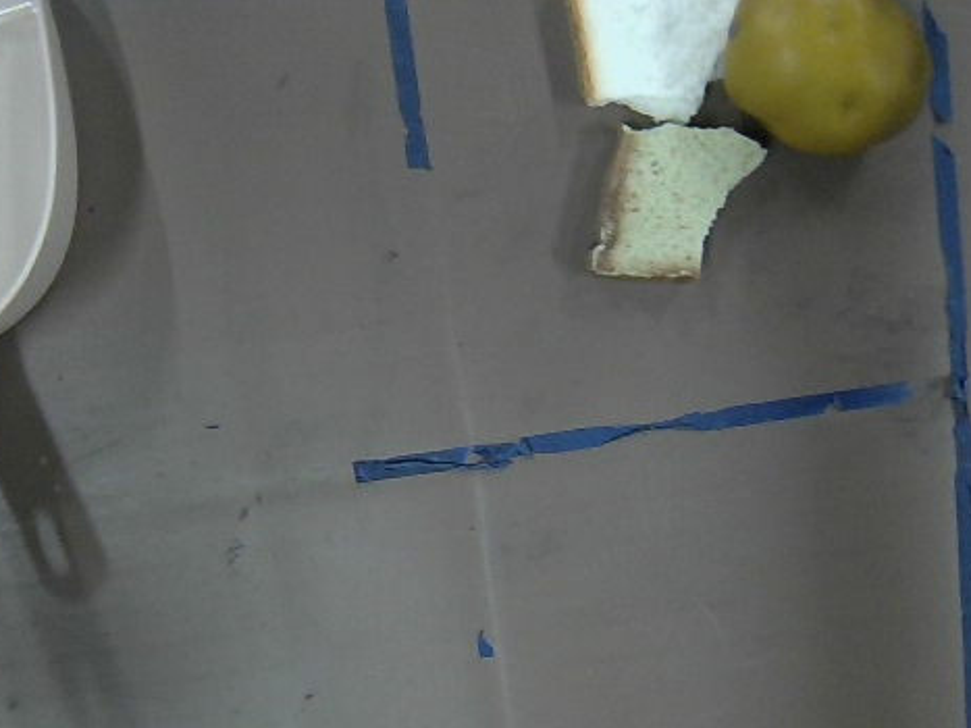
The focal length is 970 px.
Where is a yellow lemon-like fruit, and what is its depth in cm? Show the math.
Location: (832, 71)
Edges: (726, 75), (930, 75)
Apparent size = 930 - 726 = 204 px
True size ~ 8.1 cm
Distance = focal length * true size / apparent size = 970 * 8.1 / 204 = 38.5 cm
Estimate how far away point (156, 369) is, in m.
0.461
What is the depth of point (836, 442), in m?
0.462
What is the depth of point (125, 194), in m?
0.447
